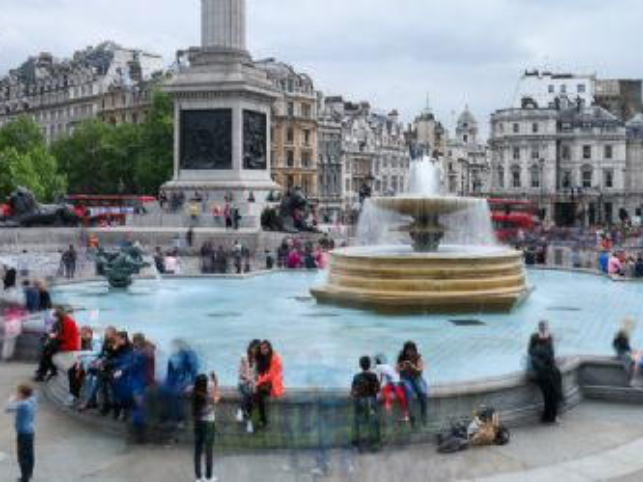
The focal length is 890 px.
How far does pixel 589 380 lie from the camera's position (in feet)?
39.8

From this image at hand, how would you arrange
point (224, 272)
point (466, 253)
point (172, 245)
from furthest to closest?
1. point (172, 245)
2. point (224, 272)
3. point (466, 253)

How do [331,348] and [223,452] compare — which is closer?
[223,452]

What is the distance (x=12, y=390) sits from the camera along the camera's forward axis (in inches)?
503

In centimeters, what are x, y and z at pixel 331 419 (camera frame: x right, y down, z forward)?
(11, 197, 986)

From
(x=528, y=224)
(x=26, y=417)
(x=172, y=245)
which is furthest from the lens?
(x=528, y=224)

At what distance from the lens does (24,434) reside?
29.0 feet

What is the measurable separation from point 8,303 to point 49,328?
3354 millimetres

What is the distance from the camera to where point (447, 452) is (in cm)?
979

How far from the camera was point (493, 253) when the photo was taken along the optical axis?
20.7 metres

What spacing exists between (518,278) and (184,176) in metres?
25.7

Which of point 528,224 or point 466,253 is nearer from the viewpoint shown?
point 466,253

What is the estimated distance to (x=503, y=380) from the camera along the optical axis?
10.7 m

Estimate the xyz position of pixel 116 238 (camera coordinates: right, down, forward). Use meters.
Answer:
(-8.74, -0.12, 38.76)

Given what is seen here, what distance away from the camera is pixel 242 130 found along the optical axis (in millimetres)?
43088

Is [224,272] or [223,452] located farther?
[224,272]

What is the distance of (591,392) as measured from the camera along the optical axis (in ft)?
39.6

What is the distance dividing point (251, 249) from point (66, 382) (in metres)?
25.1

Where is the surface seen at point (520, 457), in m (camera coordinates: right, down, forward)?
(2.15, 2.35, 9.56)

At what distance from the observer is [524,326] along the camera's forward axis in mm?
16966

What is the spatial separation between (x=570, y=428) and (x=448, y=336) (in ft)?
16.9

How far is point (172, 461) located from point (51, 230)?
3155 centimetres

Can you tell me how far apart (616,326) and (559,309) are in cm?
271
